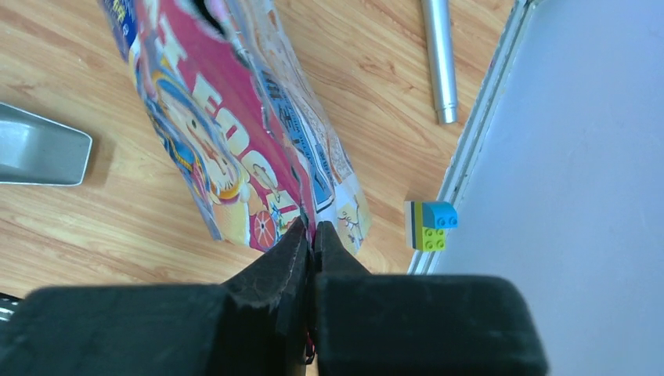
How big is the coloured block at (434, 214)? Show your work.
Physical span: about 3.9 cm
Endpoints: (423, 216), (456, 213)
Span in the image = sqrt((456 - 423)^2 + (216 - 213)^2) = 33 px
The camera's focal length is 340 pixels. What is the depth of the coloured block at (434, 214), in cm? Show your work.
Distance = focal length * physical span / span in the image = 340 * 3.9 / 33 = 40.2 cm
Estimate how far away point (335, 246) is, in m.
0.110
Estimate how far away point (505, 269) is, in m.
0.411
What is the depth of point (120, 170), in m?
0.380
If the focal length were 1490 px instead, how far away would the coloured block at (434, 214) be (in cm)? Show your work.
Distance = focal length * physical span / span in the image = 1490 * 3.9 / 33 = 176.1 cm
